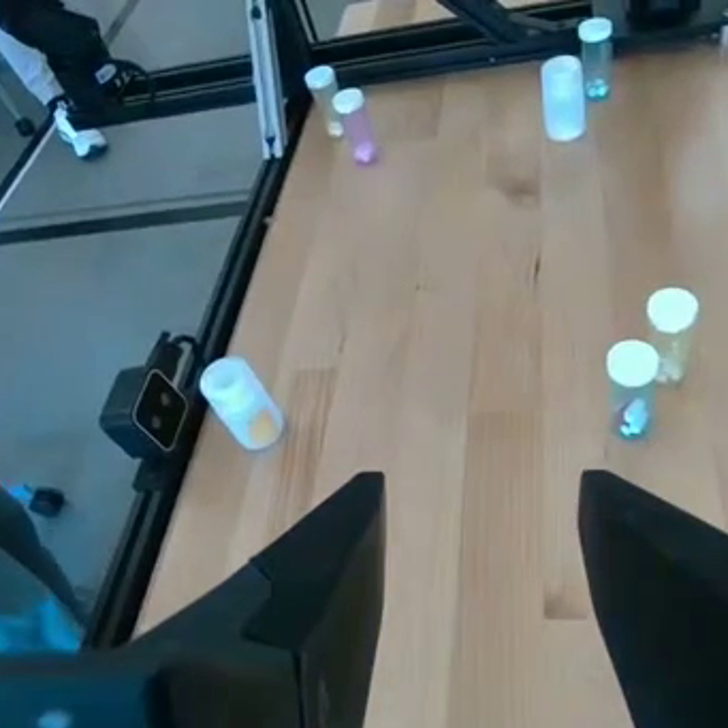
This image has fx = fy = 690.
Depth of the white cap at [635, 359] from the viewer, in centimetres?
36.6 centimeters.
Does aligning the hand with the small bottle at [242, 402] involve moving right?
Nope.
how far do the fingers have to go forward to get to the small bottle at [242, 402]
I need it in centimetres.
29.7 centimeters.
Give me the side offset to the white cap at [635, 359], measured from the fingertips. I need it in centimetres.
9.6 centimeters right.
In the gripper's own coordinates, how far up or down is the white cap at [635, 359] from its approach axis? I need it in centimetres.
6.4 centimeters down.
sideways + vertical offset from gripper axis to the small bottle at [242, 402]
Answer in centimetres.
12.9 centimeters left, then 10.9 centimeters down.
